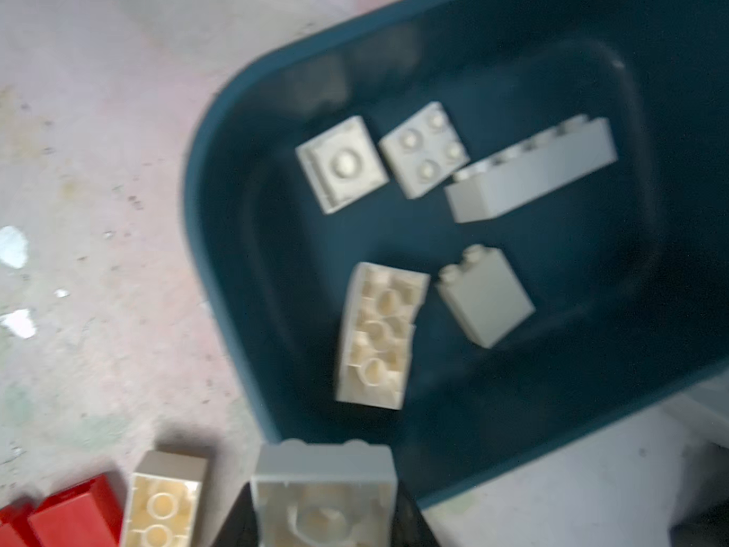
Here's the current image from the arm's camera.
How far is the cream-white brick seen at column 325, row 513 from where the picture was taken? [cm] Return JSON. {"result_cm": 7.2}
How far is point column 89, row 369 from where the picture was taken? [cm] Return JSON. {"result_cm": 16.3}
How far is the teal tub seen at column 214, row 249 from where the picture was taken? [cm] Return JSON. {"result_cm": 12.0}
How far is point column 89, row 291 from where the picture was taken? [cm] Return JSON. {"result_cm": 16.1}
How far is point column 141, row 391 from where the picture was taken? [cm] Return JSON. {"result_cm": 17.0}
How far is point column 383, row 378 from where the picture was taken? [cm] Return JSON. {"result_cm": 17.7}
